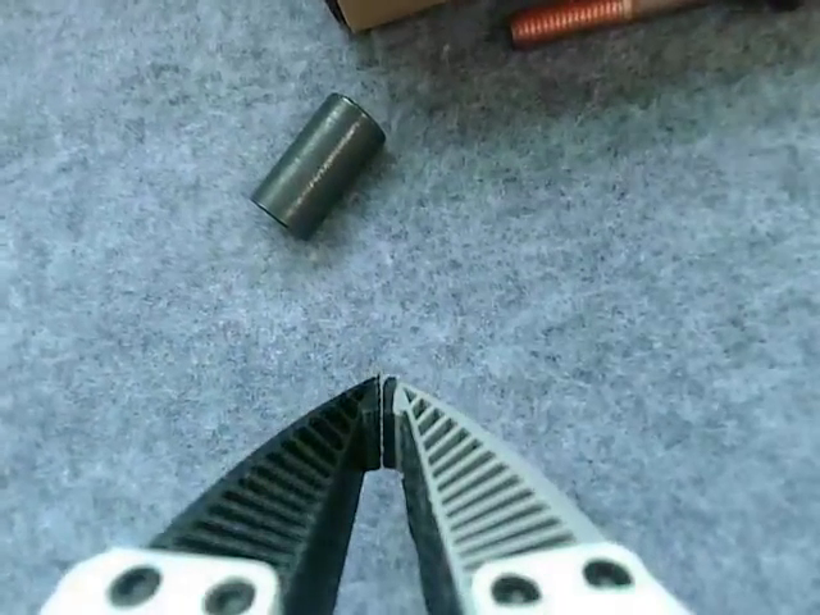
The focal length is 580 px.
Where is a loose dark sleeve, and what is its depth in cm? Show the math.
Position in the image: (317, 165)
Edge pixels: (277, 221), (363, 111)
Size in pixels = √((363 − 277)² + (221 − 111)²) = 140 px
Actual size ≈ 3.3 cm
Depth = focal length × actual size ÷ size in pixels = 580 × 3.3 ÷ 140 = 13.7 cm
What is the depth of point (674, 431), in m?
0.131
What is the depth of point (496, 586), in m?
0.073
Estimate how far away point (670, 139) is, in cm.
13.9
